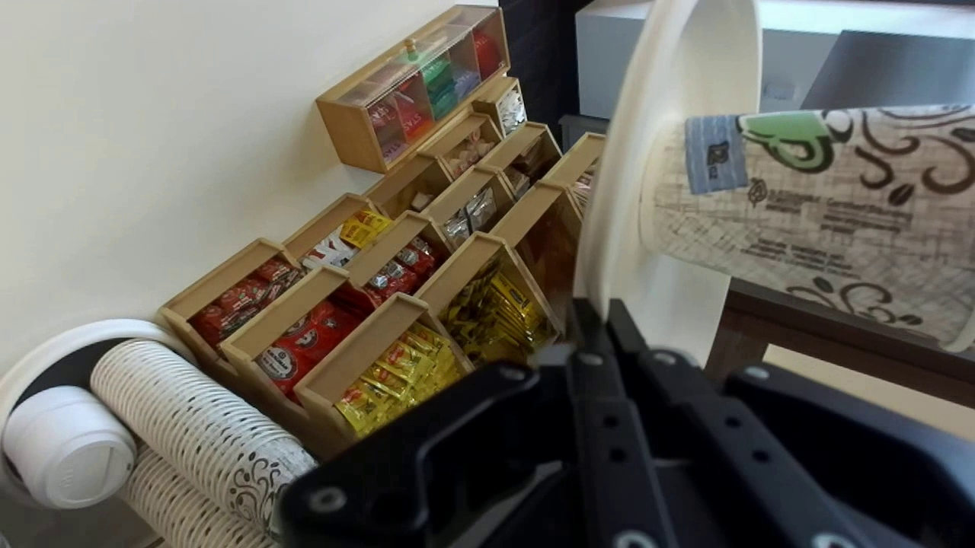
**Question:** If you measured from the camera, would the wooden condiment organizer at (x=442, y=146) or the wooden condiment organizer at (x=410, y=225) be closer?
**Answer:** From the camera's viewpoint, the closer of the wooden condiment organizer at (x=442, y=146) and the wooden condiment organizer at (x=410, y=225) is the wooden condiment organizer at (x=410, y=225).

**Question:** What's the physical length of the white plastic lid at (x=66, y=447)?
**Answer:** The longest visible dimension of the white plastic lid at (x=66, y=447) is 131 mm.

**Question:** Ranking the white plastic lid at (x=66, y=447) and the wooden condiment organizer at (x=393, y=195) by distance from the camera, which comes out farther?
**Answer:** Between the white plastic lid at (x=66, y=447) and the wooden condiment organizer at (x=393, y=195), the one lying at greater depth is the wooden condiment organizer.

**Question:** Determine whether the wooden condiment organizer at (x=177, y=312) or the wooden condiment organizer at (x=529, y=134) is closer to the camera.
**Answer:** Looking at the wooden condiment organizer at (x=177, y=312) and the wooden condiment organizer at (x=529, y=134), what sits nearer the lens is the wooden condiment organizer at (x=177, y=312).

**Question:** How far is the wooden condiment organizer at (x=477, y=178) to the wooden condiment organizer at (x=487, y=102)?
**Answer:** The 3D distance between the wooden condiment organizer at (x=477, y=178) and the wooden condiment organizer at (x=487, y=102) comes to 222 mm.

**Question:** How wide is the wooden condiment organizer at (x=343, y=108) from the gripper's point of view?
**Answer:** The physical width of the wooden condiment organizer at (x=343, y=108) comes out to 145 mm.

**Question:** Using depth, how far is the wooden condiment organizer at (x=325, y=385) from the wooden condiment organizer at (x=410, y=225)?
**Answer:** The direct distance between the wooden condiment organizer at (x=325, y=385) and the wooden condiment organizer at (x=410, y=225) works out to 309 mm.

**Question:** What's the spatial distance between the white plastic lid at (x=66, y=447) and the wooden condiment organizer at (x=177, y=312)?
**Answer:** The estimated distance from the wooden condiment organizer at (x=177, y=312) to the white plastic lid at (x=66, y=447) is 200 mm.

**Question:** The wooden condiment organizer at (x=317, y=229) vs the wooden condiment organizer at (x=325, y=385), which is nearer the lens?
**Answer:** Of the wooden condiment organizer at (x=317, y=229) and the wooden condiment organizer at (x=325, y=385), the shallower in depth is the wooden condiment organizer at (x=325, y=385).

